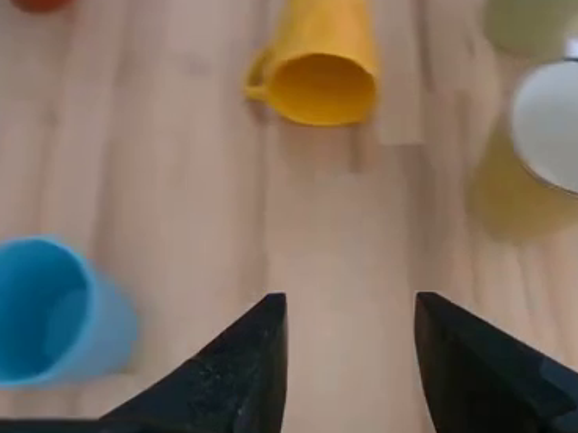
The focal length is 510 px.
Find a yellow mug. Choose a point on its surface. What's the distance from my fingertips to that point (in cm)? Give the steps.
Where the fingertips would meet: at (358, 314), depth ≈ 10.9 cm
Yellow mug: at (314, 72), depth ≈ 42.5 cm
Ahead = object depth - fingertip depth = 42.5 - 10.9 = 31.6 cm
Right of the fingertips ≈ -0.6 cm
Down from the fingertips ≈ -14.7 cm
Total distance = sqrt(ahead^2 + right^2 + down^2) = sqrt(31.6^2 + (-0.6)^2 + (-14.7)^2) = 34.9 cm
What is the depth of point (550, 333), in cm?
37.7
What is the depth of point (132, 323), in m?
0.372
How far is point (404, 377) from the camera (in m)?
0.370
